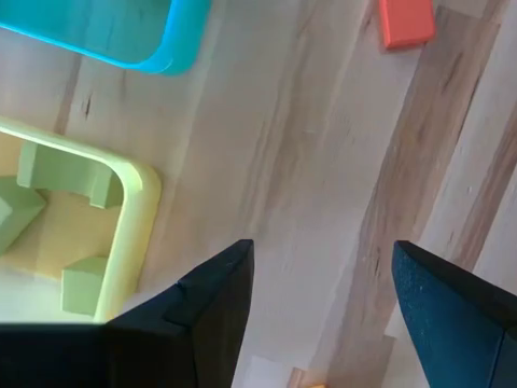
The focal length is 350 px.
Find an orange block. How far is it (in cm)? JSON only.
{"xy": [408, 26], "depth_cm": 21.5}
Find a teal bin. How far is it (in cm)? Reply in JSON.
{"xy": [140, 33], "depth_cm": 23.7}
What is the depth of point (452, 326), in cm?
7.5
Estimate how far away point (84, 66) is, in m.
0.241
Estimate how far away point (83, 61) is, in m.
0.241
